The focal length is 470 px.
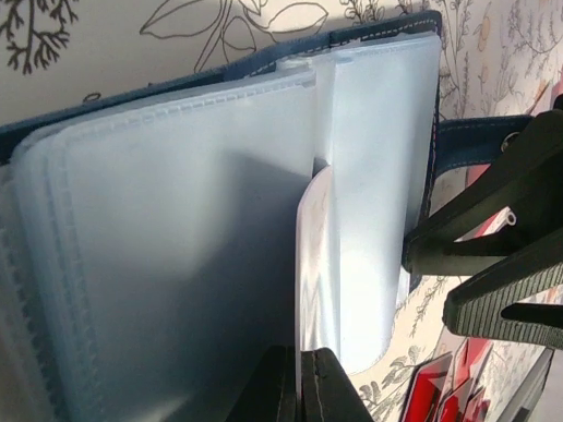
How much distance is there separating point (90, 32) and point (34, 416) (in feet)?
0.198

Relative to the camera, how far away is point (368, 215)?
0.476ft

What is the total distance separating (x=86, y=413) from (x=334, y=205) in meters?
0.077

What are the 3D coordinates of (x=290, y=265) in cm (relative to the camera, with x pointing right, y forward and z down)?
(0.2, 11.7, 1.3)

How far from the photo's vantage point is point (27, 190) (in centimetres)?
6.6

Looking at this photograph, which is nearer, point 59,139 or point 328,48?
point 59,139

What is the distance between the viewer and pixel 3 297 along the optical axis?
68mm

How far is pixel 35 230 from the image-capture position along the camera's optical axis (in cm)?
6.8

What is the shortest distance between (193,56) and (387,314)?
0.392 ft

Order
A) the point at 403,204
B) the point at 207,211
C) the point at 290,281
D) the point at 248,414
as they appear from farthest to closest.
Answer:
the point at 403,204
the point at 290,281
the point at 207,211
the point at 248,414

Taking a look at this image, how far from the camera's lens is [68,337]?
0.251 ft

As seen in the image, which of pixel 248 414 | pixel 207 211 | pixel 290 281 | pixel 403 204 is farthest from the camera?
pixel 403 204

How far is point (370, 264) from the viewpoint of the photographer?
0.501 ft

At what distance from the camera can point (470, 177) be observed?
20.7 centimetres

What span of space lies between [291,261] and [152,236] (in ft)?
0.138

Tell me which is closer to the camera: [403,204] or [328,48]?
[328,48]

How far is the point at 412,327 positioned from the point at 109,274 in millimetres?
160

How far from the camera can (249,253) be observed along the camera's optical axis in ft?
0.343

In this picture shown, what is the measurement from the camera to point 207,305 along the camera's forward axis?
9.8 centimetres

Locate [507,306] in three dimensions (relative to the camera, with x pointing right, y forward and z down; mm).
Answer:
(70, 145, 30)

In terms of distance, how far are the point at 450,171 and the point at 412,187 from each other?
0.045 meters

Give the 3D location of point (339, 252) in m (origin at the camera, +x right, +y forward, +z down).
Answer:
(0.017, 0.140, 0.012)
